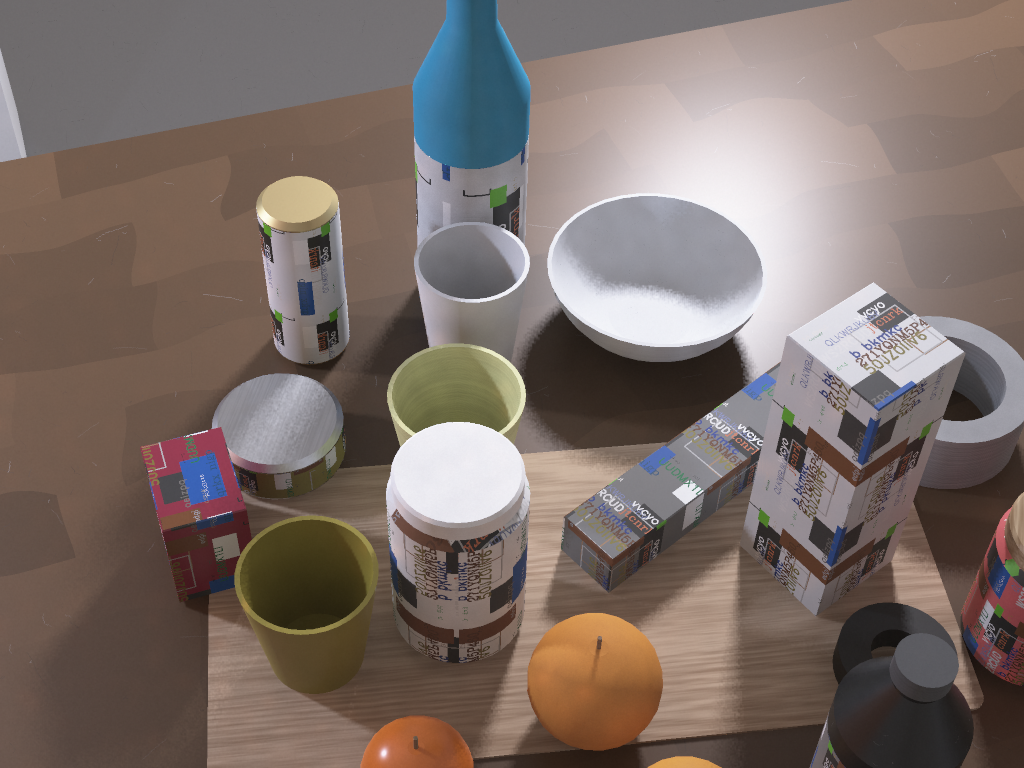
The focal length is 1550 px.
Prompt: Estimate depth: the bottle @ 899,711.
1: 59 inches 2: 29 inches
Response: 2

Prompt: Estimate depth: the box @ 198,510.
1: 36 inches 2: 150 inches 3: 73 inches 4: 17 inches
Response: 1

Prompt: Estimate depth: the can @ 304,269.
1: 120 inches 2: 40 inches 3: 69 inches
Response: 2

